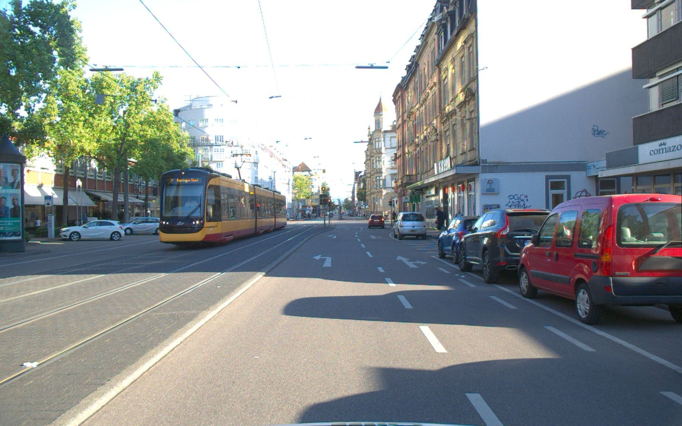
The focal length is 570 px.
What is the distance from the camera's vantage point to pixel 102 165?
5374 centimetres

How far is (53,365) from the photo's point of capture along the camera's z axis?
6361 millimetres

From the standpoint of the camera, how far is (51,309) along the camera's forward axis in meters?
10.4

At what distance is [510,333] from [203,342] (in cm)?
418

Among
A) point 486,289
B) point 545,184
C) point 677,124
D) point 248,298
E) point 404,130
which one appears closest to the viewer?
point 248,298

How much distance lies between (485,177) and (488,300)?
22.7 meters

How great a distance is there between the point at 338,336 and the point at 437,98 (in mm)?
39789

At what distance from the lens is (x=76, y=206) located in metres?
52.9

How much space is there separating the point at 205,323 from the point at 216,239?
59.4 feet

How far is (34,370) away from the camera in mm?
6136

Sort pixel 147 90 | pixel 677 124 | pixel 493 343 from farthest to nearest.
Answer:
pixel 147 90 > pixel 677 124 > pixel 493 343

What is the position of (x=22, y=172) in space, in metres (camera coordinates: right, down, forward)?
(-15.54, -1.69, 27.48)

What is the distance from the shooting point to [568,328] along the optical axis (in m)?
8.33

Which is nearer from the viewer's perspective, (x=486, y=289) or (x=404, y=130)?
(x=486, y=289)

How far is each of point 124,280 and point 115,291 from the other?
8.13 ft

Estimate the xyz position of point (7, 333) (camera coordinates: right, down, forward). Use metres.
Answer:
(-4.86, 1.70, 8.24)

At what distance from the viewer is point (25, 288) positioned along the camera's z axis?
45.5ft

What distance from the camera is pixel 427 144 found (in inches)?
2068

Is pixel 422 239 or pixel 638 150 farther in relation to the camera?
pixel 422 239

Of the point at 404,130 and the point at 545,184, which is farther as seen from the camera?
the point at 404,130

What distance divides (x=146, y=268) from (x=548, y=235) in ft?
42.9

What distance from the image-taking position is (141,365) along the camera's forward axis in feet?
20.3

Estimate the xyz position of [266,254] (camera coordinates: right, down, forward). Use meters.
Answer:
(-3.20, 1.72, 23.00)
